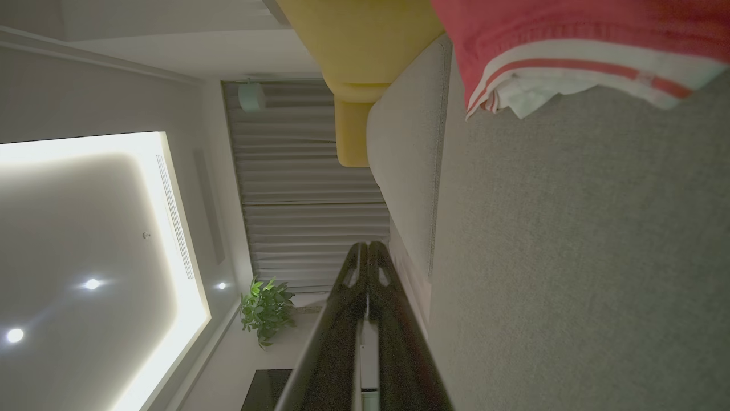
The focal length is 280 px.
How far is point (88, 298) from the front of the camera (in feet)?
6.606

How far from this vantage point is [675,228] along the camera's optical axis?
0.105 m

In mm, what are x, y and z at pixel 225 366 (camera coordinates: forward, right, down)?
(2982, -1502, 1472)

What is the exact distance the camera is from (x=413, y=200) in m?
0.683

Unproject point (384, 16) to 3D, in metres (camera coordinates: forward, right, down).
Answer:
(0.519, 0.034, -0.397)

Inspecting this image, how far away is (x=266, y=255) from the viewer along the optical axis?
13.283 ft

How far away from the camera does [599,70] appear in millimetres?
104

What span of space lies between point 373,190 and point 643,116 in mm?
3703

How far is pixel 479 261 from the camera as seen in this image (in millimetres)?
262

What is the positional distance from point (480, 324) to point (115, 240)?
117.83 inches

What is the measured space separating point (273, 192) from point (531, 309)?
12.529 ft

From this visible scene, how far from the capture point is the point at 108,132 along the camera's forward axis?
6.838 feet

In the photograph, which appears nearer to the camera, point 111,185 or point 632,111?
point 632,111

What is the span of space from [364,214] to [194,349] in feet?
8.332

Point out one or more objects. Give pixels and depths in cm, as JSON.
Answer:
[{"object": "garment", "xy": [570, 52], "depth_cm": 11.2}]

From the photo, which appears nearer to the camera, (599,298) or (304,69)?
(599,298)

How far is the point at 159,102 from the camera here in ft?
8.735

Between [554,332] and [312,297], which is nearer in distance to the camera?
[554,332]
